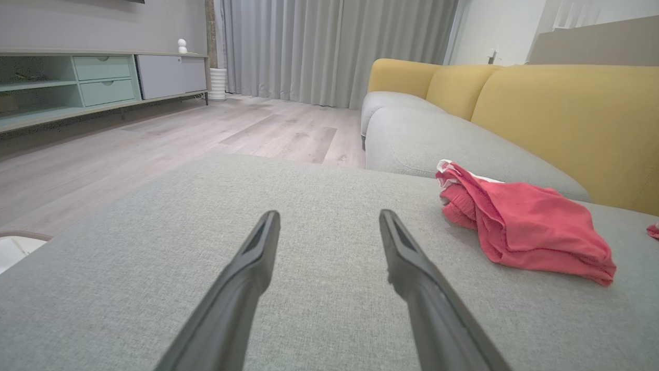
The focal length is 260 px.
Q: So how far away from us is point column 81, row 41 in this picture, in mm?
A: roughly 1702 mm
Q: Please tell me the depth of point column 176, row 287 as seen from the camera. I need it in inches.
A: roughly 8.3 in
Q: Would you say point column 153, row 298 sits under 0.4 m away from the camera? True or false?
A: true
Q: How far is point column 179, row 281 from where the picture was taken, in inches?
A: roughly 8.5 in
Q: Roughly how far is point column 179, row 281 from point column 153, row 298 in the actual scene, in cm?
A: roughly 2.3 cm
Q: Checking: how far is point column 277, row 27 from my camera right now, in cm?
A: roughly 341.8 cm
